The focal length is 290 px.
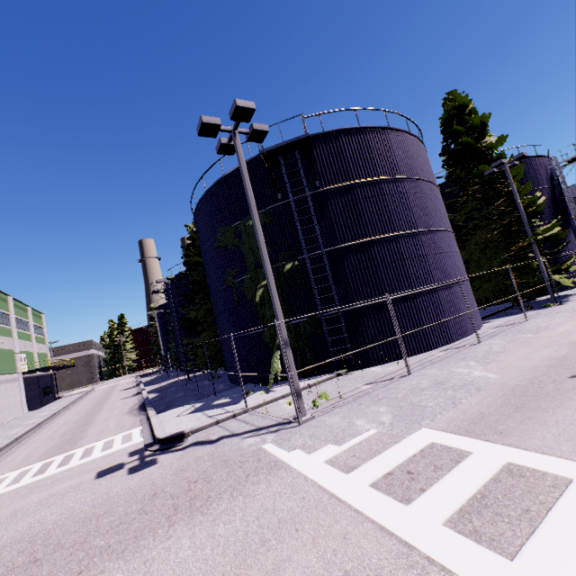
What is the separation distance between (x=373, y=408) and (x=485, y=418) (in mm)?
2815

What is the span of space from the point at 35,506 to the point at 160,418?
5804mm

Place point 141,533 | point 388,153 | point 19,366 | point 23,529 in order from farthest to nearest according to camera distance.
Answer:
1. point 19,366
2. point 388,153
3. point 23,529
4. point 141,533

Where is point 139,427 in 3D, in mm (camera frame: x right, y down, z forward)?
(-7200, 6722, 13922)

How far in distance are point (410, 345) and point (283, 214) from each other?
913 centimetres

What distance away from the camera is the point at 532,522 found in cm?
355

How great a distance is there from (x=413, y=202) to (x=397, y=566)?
15.7 m

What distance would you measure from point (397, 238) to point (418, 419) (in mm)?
10022

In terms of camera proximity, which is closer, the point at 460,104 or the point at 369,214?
the point at 369,214

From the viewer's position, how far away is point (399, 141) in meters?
16.4

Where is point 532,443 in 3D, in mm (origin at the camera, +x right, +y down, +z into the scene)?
(4335, 2754, 5109)

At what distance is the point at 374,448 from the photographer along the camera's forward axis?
629 centimetres

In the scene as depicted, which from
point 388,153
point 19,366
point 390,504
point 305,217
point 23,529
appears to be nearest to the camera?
point 390,504

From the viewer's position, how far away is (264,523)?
4.76 meters

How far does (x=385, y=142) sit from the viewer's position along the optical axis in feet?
52.0

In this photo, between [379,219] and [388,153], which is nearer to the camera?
[379,219]

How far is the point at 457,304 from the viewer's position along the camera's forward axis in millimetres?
15547

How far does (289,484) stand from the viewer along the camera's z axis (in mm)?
5719

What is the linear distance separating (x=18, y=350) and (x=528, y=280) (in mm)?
54048

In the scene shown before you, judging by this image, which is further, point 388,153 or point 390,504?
point 388,153

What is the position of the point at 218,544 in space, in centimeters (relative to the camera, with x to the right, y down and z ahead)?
(-110, 404, 454)

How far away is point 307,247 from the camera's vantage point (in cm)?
1431

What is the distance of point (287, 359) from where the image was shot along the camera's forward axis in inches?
356
